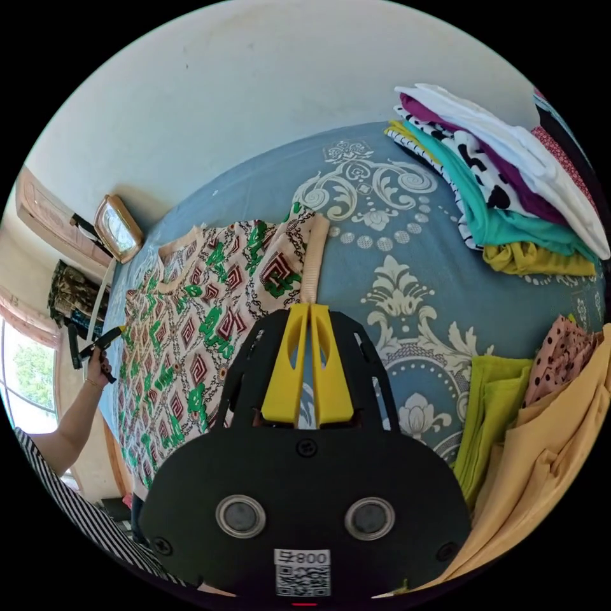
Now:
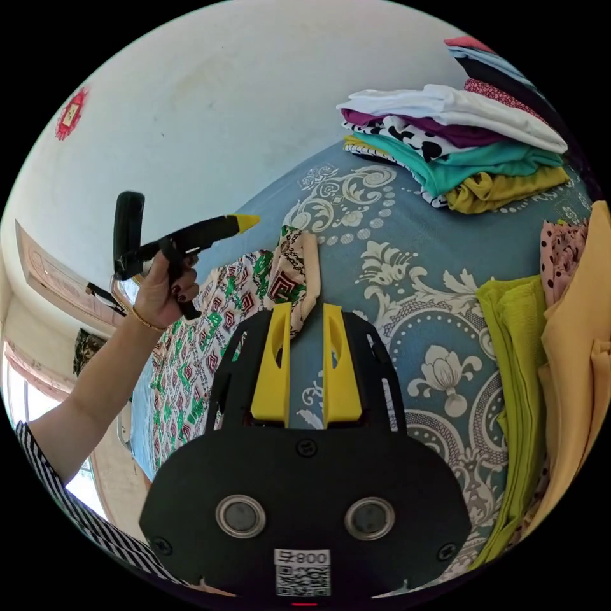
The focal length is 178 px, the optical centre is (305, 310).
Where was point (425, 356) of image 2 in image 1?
[406, 401]
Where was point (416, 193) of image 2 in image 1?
[453, 219]
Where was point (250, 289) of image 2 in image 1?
[238, 262]
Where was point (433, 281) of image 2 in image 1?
[439, 329]
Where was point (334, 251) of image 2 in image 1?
[346, 252]
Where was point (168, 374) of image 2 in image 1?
[138, 328]
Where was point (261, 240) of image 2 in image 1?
[264, 206]
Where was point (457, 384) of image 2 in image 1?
[424, 431]
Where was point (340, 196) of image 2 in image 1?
[369, 186]
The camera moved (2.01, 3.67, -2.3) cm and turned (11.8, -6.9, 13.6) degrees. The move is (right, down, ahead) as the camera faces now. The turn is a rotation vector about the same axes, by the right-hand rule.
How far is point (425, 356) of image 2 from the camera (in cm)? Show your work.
Same point in image 1: (406, 401)
Lens distortion: too large to triangulate
Estimated depth ≈ 11.5 cm
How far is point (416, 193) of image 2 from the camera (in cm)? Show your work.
Same point in image 1: (453, 219)
Lens distortion: too large to triangulate
Estimated depth ≈ 17.6 cm
